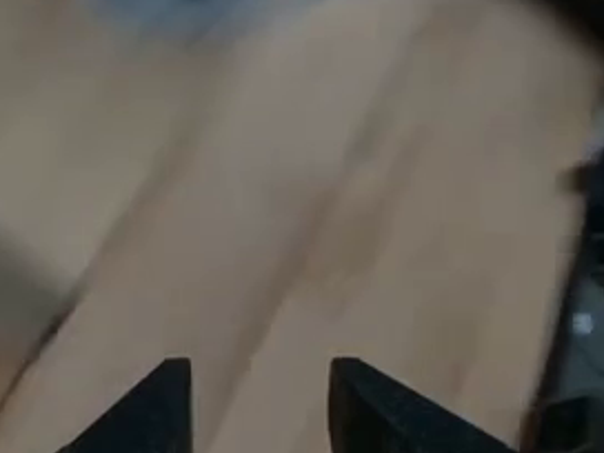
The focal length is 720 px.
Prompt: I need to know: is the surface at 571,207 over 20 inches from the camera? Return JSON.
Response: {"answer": true}

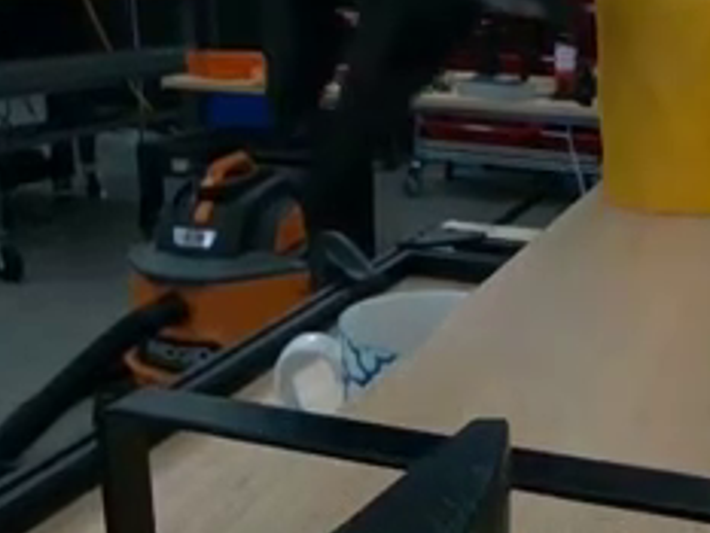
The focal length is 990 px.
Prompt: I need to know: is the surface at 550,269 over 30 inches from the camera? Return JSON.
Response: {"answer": false}

